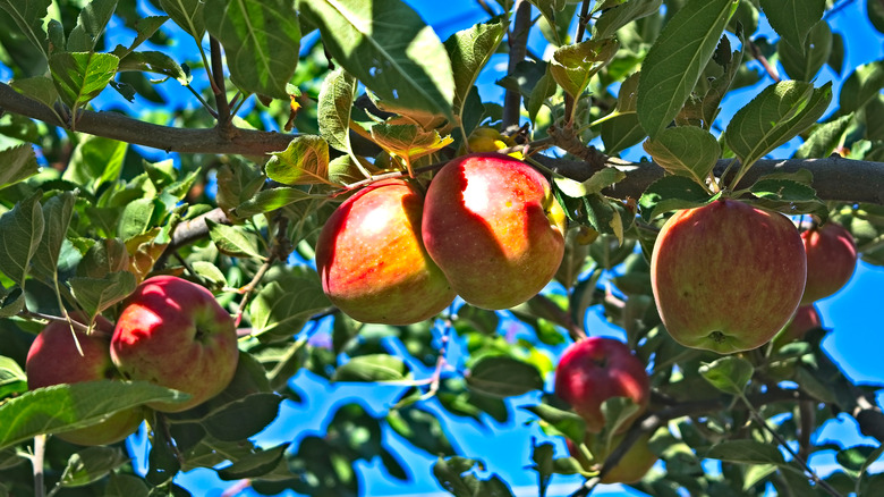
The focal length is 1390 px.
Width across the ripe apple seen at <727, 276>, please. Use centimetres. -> around 7.5 centimetres
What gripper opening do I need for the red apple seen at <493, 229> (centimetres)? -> around 7.4 centimetres
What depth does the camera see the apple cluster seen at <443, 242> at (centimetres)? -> around 66.0 centimetres
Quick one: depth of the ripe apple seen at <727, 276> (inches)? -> around 27.0 inches
